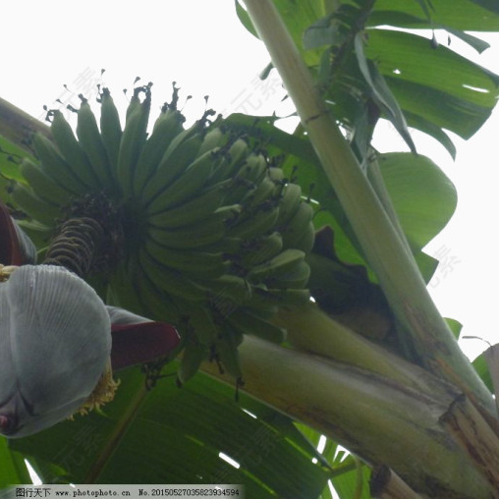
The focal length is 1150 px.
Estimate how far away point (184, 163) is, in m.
1.349
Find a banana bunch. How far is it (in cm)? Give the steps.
Position in the image: (178, 220)
Endpoints: (51, 117), (290, 303)
Size in the image = sqrt((290 - 51)**2 + (303 - 117)**2) = 303 px
Actual size ~ 36.4 cm
Distance = focal length * actual size / size in the image = 1150 * 36.4 / 303 = 138.2 cm
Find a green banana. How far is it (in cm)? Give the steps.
Position in the image: (133, 139)
Endpoints: (123, 194), (143, 87)
Size in the image = sqrt((143 - 123)**2 + (194 - 87)**2) = 109 px
Actual size ~ 13.0 cm
Distance = focal length * actual size / size in the image = 1150 * 13.0 / 109 = 137.2 cm
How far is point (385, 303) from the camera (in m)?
1.579
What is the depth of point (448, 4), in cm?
184.1
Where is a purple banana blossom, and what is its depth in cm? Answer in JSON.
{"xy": [42, 333], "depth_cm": 103.8}
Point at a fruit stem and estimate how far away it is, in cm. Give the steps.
Position in the image: (77, 246)
Endpoints: (60, 265), (95, 220)
Size in the image = sqrt((95 - 60)**2 + (265 - 220)**2) = 57 px
Actual size ~ 6.0 cm
Distance = focal length * actual size / size in the image = 1150 * 6.0 / 57 = 121.1 cm
